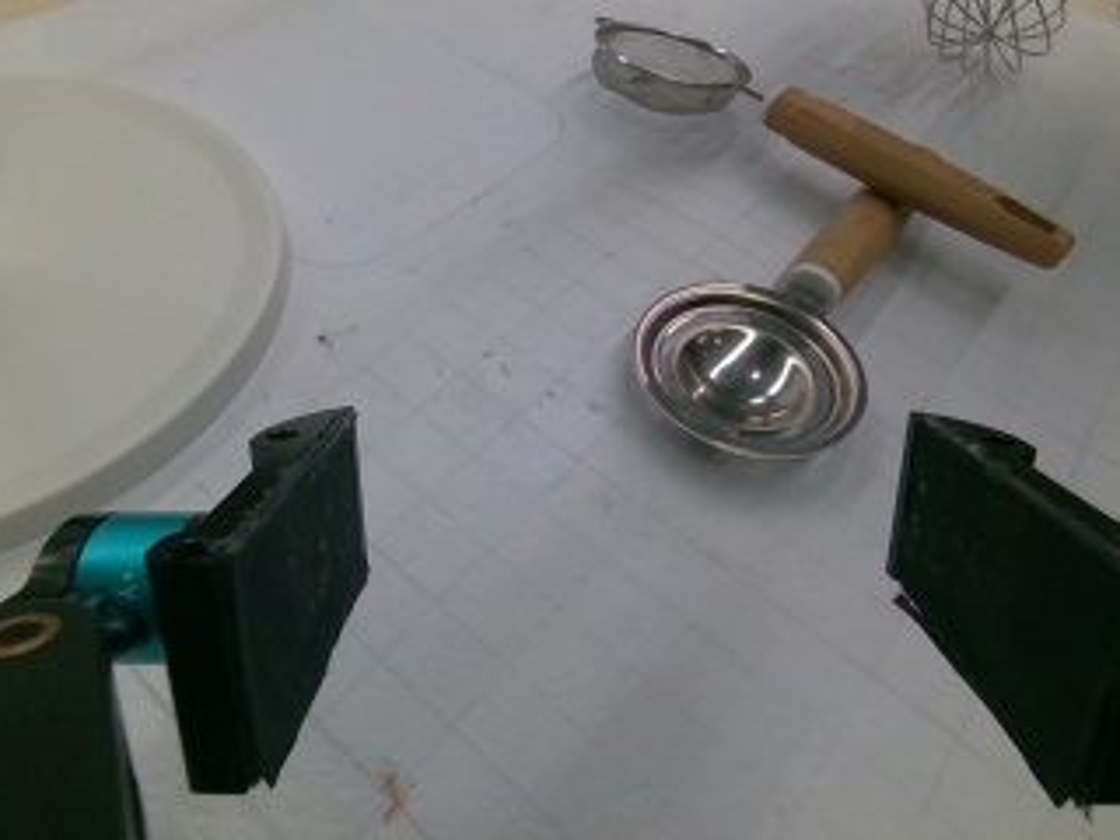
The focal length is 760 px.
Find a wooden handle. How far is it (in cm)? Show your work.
Pixel: (848, 141)
Opposite edges: (767, 105), (1069, 251)
Size in the image = sqrt((1069 - 767)**2 + (251 - 105)**2) = 335 px
Actual size ~ 11.9 cm
Distance = focal length * actual size / size in the image = 760 * 11.9 / 335 = 27.0 cm
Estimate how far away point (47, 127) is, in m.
0.27
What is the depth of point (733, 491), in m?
0.22
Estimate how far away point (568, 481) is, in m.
0.22
